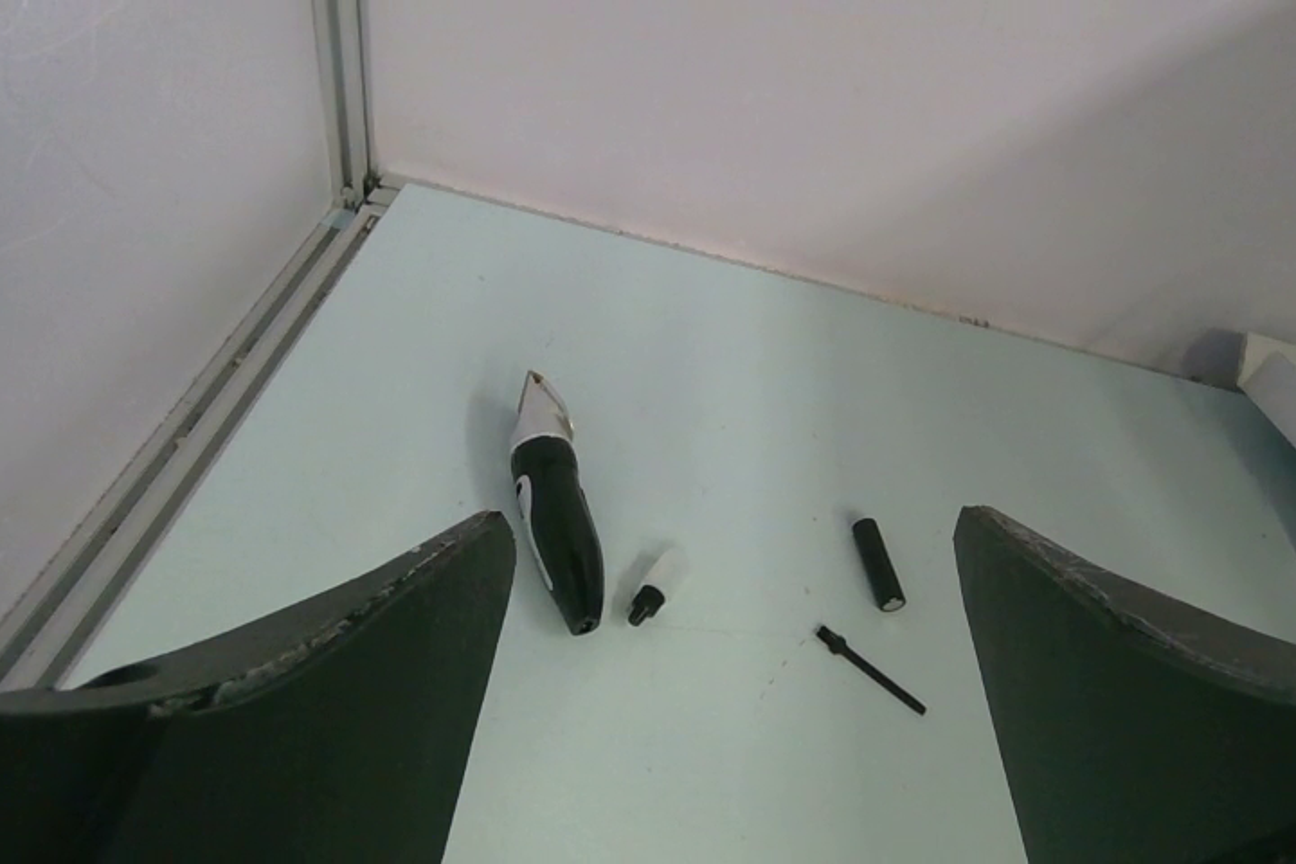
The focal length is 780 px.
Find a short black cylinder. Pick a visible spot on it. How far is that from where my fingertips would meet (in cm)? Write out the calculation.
Where the fingertips would meet: pixel (731, 532), depth ~ 14.9 cm
Short black cylinder: pixel (864, 530), depth ~ 54.2 cm
Ahead = object depth - fingertip depth = 54.2 - 14.9 = 39.3 cm
Right of the fingertips ~ 8.9 cm
Down from the fingertips ~ 4.9 cm
Total distance = sqrt(ahead**2 + right**2 + down**2) = sqrt(39.3**2 + 8.9**2 + 4.9**2) = 40.6 cm
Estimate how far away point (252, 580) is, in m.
0.415
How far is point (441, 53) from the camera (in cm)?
63.9
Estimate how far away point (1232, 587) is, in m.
0.626
